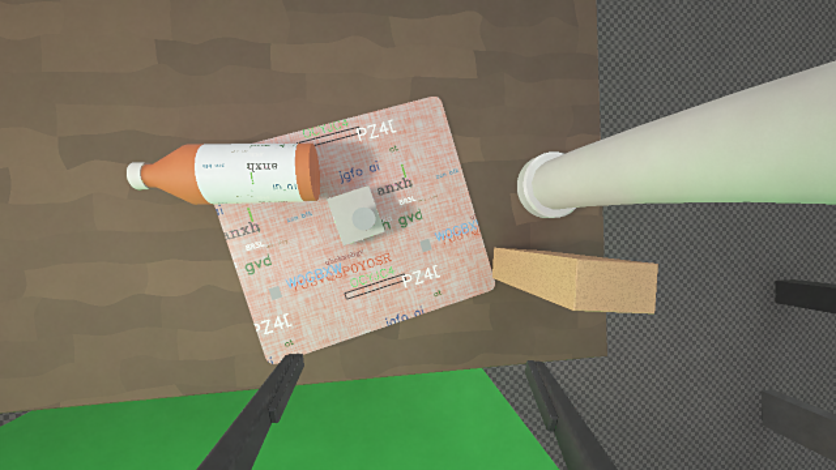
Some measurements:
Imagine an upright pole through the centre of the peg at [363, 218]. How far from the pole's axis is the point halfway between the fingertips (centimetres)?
6 centimetres.
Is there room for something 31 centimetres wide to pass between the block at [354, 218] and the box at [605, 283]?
No.
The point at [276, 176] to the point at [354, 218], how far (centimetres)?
10 centimetres.
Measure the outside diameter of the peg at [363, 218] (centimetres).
3 centimetres.
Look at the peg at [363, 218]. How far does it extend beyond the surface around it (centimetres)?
2 centimetres.
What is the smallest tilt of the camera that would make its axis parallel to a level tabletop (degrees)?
83 degrees.
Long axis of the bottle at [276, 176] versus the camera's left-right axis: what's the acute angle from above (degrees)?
3 degrees.
